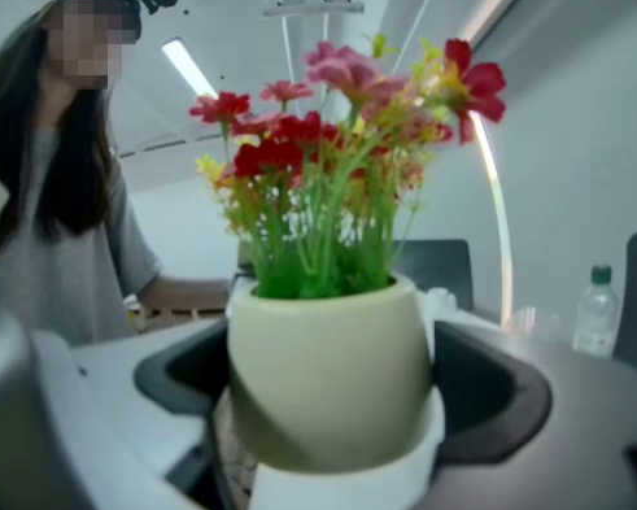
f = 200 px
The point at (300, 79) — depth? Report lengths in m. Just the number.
0.9
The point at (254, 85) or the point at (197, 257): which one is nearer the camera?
point at (254, 85)
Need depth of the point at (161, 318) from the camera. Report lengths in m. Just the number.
3.1
